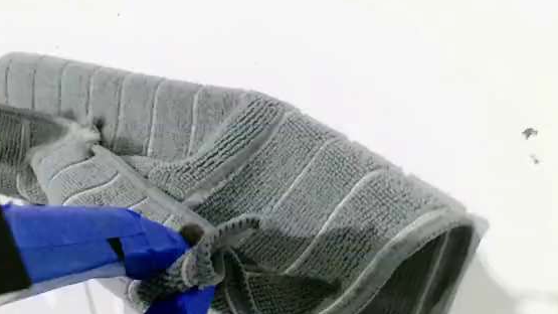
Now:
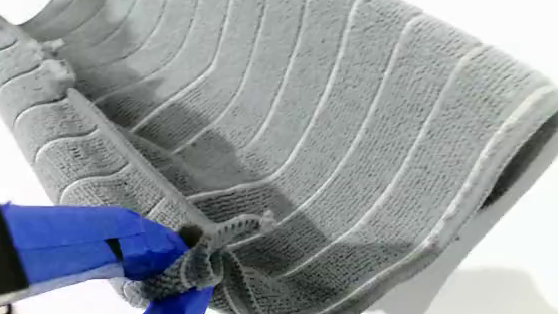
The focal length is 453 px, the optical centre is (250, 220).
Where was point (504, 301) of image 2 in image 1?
out of view
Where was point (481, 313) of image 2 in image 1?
out of view
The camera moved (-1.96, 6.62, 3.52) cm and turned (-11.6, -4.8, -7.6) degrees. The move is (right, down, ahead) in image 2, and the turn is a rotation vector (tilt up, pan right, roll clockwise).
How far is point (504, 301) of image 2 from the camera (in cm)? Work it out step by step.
Match in image 1: out of view, so can't triangulate
Estimated depth ≈ 17.1 cm
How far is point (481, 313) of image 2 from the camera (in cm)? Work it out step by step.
Match in image 1: out of view, so can't triangulate
Estimated depth ≈ 17.8 cm
